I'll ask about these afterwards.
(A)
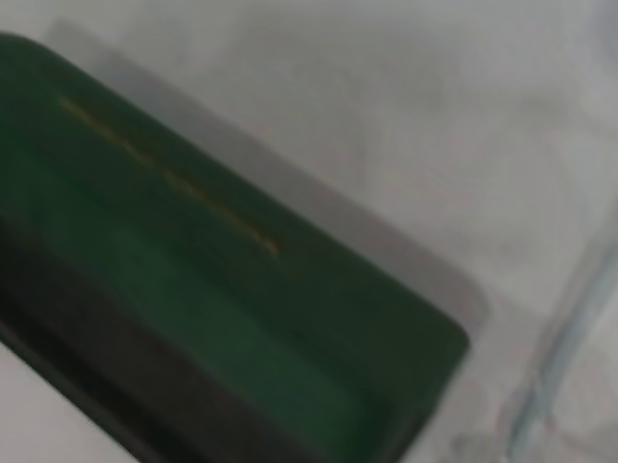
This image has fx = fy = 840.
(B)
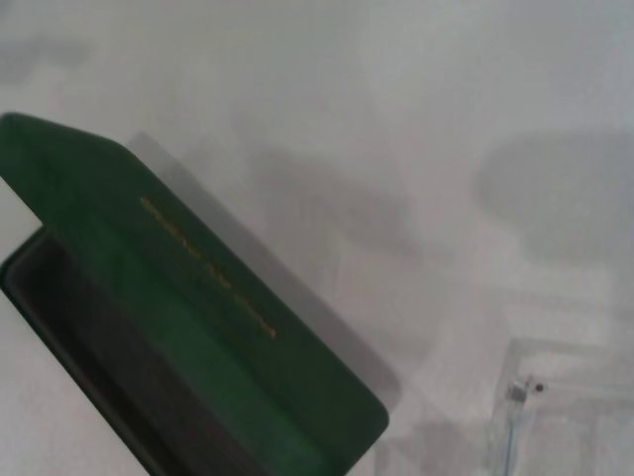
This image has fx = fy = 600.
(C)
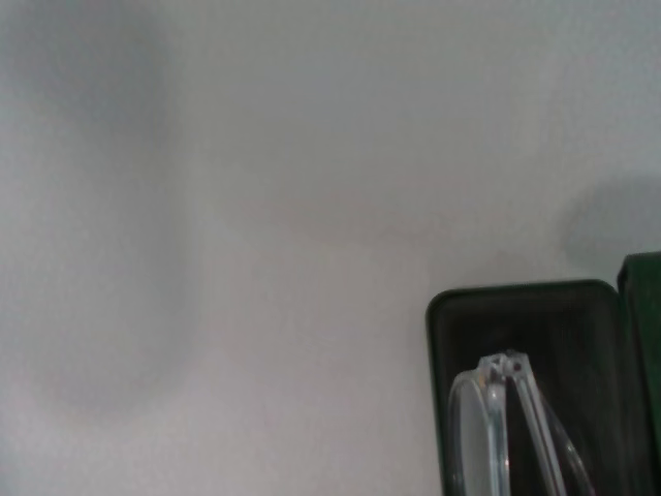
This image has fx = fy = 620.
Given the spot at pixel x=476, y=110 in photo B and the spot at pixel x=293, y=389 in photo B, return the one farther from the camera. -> the spot at pixel x=476, y=110 in photo B
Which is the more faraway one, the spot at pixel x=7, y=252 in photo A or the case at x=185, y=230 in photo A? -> the spot at pixel x=7, y=252 in photo A
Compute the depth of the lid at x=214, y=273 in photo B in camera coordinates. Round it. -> 21 cm
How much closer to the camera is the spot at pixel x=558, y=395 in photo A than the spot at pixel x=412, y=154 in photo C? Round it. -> 3 cm
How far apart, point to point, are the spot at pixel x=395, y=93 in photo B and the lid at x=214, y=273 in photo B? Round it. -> 12 cm
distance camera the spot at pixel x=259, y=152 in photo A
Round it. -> 25 cm
